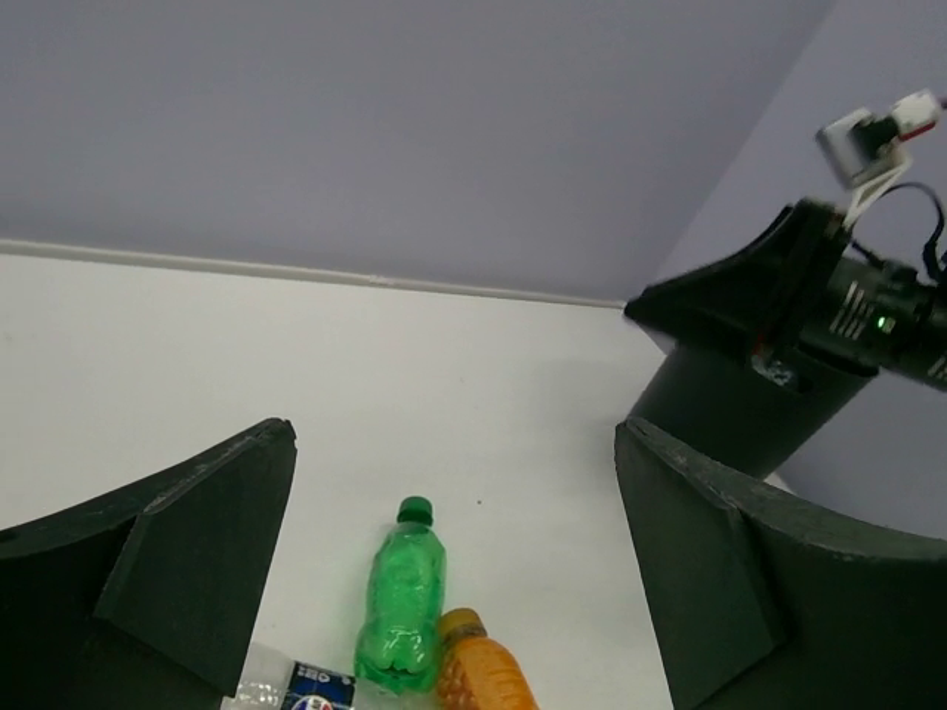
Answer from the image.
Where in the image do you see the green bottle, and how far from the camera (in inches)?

(400, 599), 16.8 inches

